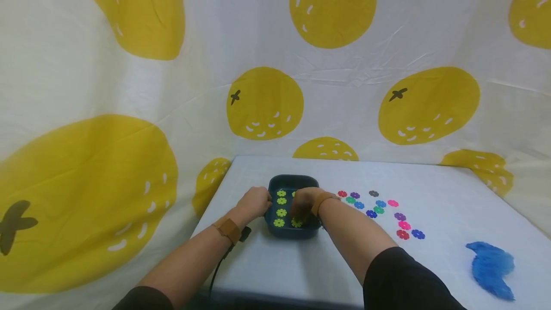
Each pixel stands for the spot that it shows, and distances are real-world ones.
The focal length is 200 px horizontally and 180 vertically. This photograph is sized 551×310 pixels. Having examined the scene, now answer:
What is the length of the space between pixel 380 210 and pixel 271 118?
0.551 meters

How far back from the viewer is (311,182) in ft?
2.257

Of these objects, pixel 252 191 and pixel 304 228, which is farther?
pixel 304 228

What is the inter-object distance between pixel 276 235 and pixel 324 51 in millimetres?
670

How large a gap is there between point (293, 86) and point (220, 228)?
0.599 m

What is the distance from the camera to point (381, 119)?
793 mm

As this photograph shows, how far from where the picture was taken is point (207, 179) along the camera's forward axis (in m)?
0.702

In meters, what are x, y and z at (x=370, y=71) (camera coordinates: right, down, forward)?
(0.324, -0.317, 0.690)

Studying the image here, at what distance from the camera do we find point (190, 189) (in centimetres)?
60.3

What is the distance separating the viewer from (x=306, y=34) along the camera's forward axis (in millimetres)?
649

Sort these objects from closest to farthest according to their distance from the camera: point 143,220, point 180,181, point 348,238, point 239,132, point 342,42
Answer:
point 348,238
point 143,220
point 180,181
point 342,42
point 239,132

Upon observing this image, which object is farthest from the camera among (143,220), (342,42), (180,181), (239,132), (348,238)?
(239,132)

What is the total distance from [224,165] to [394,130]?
71.2cm

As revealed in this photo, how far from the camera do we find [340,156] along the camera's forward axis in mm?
908

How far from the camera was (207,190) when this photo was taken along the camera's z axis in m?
0.700

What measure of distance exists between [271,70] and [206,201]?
56.7cm

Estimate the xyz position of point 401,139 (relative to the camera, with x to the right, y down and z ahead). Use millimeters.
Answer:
(519, -67, 826)

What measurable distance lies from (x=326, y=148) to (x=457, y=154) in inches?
21.24

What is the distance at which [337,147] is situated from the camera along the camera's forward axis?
885 millimetres

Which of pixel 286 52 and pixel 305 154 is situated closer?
pixel 286 52

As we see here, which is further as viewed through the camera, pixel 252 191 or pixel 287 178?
pixel 287 178

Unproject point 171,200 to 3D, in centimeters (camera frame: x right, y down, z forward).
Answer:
(-27.4, 13.5, 51.8)

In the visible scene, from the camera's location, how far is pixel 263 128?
86.7 cm
